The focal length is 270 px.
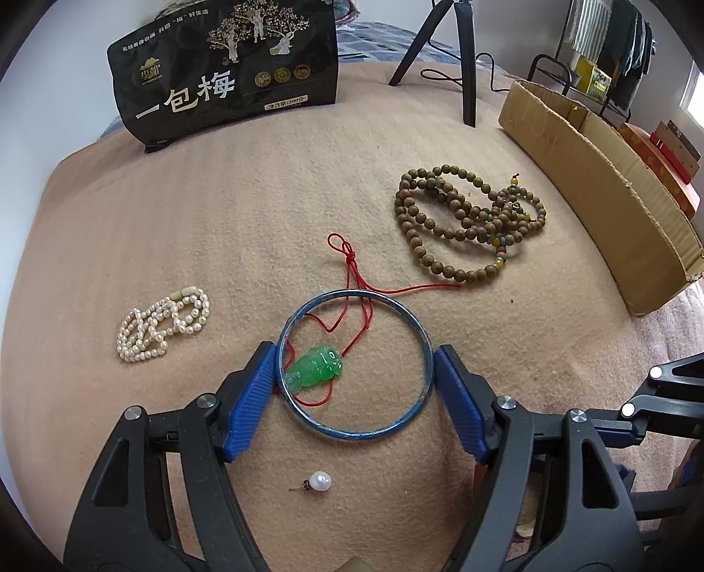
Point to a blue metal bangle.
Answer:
(415, 325)

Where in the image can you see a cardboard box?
[607, 184]

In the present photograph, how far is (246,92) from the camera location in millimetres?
210

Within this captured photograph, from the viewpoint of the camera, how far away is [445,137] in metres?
0.22

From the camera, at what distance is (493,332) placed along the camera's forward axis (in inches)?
4.87

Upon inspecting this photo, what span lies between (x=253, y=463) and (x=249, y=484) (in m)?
0.01

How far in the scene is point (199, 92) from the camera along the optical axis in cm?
19.0

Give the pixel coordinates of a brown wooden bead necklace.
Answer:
(466, 221)

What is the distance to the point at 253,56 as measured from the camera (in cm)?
18.4

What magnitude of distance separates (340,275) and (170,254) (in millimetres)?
112

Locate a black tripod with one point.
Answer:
(462,47)

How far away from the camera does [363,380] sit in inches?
4.44

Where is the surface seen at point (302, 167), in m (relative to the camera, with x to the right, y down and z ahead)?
(-0.037, -0.081, 0.187)

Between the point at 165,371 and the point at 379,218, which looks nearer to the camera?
the point at 165,371

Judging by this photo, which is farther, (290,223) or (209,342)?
(290,223)

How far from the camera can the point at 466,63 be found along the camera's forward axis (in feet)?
0.69

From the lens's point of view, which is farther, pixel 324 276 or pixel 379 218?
pixel 379 218

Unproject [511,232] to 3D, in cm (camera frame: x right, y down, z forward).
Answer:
(10.3, -2.9, 15.4)

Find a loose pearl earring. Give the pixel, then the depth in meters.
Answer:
[318, 480], 0.086 meters

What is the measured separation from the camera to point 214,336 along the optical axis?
121 millimetres

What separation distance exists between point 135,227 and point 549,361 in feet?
0.96

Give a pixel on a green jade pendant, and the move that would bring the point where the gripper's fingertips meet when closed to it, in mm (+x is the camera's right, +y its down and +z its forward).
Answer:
[313, 369], offset (-17, 5, -17)

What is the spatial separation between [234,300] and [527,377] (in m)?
0.16
